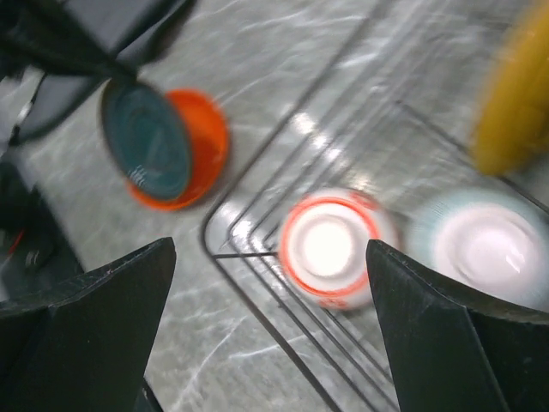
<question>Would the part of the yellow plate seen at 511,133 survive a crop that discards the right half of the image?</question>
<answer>no</answer>
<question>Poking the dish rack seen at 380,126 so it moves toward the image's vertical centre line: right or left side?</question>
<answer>right</answer>
